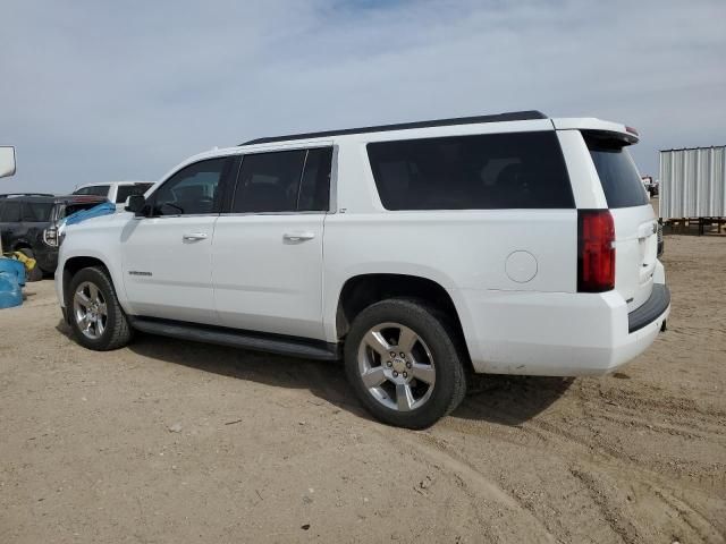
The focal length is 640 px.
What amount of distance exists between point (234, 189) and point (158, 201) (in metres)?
0.94

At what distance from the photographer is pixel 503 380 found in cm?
507

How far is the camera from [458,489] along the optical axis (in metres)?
3.36

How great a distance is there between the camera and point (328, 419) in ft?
14.3

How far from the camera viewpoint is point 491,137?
3.85 metres

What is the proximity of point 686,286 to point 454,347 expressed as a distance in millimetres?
7235

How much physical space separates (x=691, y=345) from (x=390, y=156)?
3.72 metres

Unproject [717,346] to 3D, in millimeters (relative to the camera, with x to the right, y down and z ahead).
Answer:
(3311, 694, 5977)

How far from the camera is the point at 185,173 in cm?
549

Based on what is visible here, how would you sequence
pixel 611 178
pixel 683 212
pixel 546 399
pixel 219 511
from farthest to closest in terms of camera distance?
1. pixel 683 212
2. pixel 546 399
3. pixel 611 178
4. pixel 219 511

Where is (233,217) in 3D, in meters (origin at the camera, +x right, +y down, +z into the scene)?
(-1.01, -0.43, 4.97)

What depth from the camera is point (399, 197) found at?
4.13 metres

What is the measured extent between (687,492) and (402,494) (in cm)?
146

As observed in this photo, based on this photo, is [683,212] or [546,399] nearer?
[546,399]

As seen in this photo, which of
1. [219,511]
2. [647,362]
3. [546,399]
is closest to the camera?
[219,511]

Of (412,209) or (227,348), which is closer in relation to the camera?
(412,209)

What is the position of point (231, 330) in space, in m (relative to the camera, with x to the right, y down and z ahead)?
(-1.05, 0.47, 5.12)

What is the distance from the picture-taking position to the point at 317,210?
4.49 meters

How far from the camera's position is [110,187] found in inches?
621

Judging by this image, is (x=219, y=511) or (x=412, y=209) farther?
(x=412, y=209)

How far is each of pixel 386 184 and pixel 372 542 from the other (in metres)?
2.24

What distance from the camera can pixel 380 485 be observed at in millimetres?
3424

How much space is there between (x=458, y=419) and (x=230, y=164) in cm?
267
